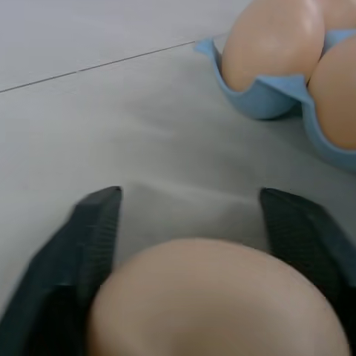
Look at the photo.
(1) The spot at pixel x=127, y=266 from the egg at x=219, y=301, distance in meters? Digits only.
Solution: 0.022
(2) distance from camera to the egg at x=219, y=301 in meters? Digits only.
Solution: 0.058
(3) What's the straight distance from the spot at pixel x=297, y=39 over to the spot at pixel x=329, y=40 in meters? Digits only.
Solution: 0.018
(4) How far back from the lens is the spot at pixel x=127, y=266 in meters? Digits only.
Solution: 0.066
(5) Find the depth of the spot at pixel x=246, y=203. Answer in meters. Digits only.
Solution: 0.107
(6) For this image, determine the depth of the spot at pixel x=234, y=314. Answer in meters. Digits only.
Solution: 0.057
